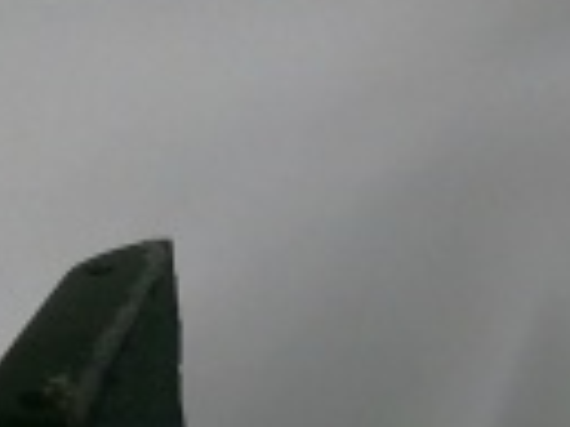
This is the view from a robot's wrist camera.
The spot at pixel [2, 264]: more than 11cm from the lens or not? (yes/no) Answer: yes
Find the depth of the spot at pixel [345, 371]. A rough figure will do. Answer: 15cm
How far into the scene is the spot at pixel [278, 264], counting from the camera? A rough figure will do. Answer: 17cm
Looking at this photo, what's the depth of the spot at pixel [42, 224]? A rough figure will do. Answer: 18cm
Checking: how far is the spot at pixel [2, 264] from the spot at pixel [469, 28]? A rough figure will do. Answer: 11cm
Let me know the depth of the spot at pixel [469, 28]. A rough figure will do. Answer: 21cm
